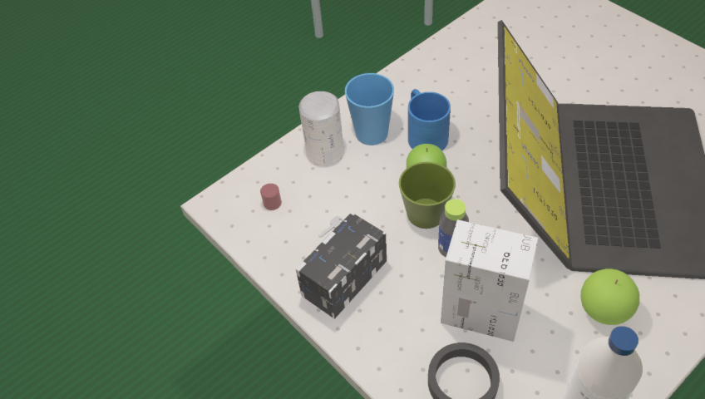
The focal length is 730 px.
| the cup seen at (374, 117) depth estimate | 122 centimeters. |
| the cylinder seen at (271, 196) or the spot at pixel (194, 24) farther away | The spot at pixel (194, 24). |
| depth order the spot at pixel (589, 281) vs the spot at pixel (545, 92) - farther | The spot at pixel (545, 92). |
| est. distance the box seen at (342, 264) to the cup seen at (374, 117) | 29 centimeters. |
